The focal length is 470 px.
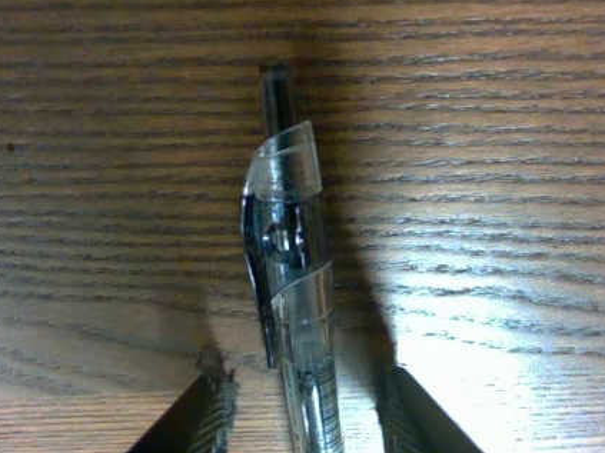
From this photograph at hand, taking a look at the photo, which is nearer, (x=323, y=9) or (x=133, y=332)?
(x=323, y=9)

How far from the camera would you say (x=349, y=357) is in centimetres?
9.8

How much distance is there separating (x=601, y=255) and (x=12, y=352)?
0.399ft

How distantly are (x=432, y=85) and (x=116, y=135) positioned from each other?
5.6 centimetres

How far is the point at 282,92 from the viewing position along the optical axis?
0.077 m

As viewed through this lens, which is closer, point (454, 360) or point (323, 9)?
point (323, 9)

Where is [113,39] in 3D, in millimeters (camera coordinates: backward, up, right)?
(-75, 31, -31)

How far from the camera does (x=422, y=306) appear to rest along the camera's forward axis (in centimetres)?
9.4

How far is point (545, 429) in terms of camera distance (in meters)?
0.107

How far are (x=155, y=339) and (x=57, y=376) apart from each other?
0.92 inches

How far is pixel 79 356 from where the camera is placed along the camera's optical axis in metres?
0.097

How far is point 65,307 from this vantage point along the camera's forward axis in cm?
9.3

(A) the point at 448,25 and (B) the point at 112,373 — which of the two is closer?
(A) the point at 448,25

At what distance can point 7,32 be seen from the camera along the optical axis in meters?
0.075

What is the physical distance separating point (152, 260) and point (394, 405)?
0.170 ft

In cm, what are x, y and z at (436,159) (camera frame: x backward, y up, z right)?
(-8.4, 1.2, 2.4)

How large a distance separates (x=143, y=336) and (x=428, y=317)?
0.192ft

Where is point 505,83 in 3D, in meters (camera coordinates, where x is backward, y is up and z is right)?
(-0.079, 0.025, 0.035)

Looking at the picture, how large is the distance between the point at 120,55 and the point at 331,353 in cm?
6.5

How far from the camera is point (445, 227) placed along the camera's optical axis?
89 millimetres

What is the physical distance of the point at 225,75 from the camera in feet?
0.255
